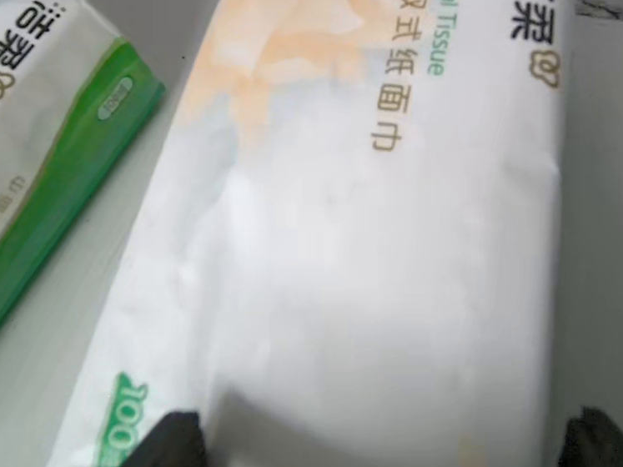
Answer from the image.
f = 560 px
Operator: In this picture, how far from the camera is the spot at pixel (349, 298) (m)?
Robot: 0.093 m
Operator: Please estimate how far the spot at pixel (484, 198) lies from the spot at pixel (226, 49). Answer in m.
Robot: 0.067 m
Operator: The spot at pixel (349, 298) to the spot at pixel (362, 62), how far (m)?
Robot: 0.044 m
